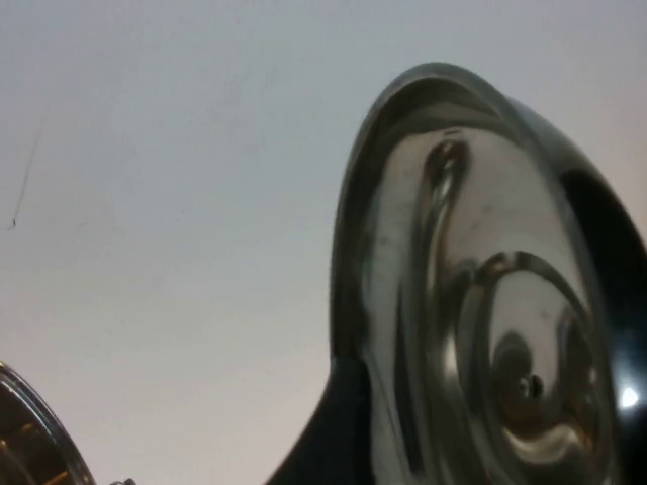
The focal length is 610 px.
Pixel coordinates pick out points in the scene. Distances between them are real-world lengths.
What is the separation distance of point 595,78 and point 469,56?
138 mm

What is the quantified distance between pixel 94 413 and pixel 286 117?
0.404 metres

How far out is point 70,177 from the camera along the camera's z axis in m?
0.613

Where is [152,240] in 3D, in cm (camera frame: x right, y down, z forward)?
(-17.9, -1.0, 65.3)

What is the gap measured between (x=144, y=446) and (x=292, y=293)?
25.6 centimetres

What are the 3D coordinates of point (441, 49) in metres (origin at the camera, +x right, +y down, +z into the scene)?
(0.122, -0.203, 0.616)

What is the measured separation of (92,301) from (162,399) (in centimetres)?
14.3

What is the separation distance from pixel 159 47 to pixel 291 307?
1.018 ft

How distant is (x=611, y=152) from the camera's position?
67.1 cm

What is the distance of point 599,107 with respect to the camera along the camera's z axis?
0.651 m

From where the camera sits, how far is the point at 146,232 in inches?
25.52

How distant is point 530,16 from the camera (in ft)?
2.015

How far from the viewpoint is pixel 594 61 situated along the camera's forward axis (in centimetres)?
63.4

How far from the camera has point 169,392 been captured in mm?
714

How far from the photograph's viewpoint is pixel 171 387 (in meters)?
0.713

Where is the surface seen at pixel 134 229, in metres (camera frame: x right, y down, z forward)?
(-0.194, -0.022, 0.645)

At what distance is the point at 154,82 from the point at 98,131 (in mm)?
74

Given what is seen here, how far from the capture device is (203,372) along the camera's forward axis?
0.713 metres
